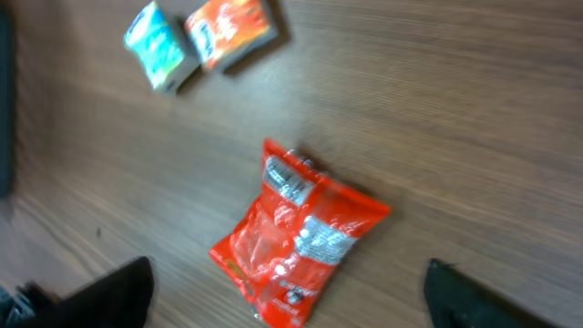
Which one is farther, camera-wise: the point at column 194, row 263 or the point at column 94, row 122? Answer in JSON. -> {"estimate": "point at column 94, row 122"}
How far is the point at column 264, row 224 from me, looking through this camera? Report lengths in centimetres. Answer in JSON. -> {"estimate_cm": 25}
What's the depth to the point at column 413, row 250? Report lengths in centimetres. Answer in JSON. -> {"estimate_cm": 23}
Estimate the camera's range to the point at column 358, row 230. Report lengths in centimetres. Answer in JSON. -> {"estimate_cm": 22}
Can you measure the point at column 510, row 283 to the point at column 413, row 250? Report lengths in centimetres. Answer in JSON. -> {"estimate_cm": 7}
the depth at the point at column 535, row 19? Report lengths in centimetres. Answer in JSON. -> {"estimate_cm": 19}
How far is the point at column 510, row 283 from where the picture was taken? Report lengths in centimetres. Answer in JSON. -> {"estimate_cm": 21}
